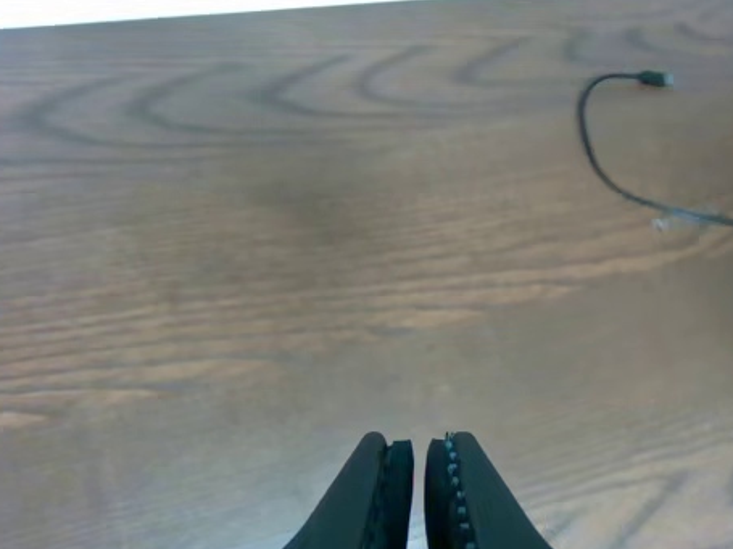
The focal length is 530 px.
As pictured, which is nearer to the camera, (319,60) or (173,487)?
(173,487)

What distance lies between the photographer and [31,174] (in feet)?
1.502

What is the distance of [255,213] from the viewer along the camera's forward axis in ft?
1.529

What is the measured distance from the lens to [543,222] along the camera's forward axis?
491 mm

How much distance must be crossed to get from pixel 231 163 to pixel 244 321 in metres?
0.145

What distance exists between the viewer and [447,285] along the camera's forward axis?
1.512 feet

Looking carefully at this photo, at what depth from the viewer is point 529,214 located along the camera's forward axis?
492mm

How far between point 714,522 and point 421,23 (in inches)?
21.79

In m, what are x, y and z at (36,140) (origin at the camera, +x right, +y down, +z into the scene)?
(-0.276, -0.112, 0.468)

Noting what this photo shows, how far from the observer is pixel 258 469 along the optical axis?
40.0 centimetres

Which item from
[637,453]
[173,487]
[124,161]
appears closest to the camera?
[173,487]

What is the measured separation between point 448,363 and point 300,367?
122 mm

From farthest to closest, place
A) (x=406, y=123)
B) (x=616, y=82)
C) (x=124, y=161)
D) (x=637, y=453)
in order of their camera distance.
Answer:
1. (x=616, y=82)
2. (x=406, y=123)
3. (x=124, y=161)
4. (x=637, y=453)

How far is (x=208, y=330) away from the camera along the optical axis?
430 millimetres

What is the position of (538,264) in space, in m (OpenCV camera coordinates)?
(0.162, -0.009, 0.476)

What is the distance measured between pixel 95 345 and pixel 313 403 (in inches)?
6.71

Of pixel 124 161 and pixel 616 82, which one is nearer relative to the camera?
pixel 124 161

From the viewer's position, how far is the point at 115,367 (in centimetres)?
41.5

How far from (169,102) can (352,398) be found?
12.29 inches

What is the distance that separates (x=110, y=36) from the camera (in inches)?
20.02

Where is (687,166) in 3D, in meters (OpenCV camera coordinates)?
(0.346, -0.117, 0.530)

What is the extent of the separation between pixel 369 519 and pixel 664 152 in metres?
0.589

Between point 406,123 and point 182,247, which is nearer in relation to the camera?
point 182,247
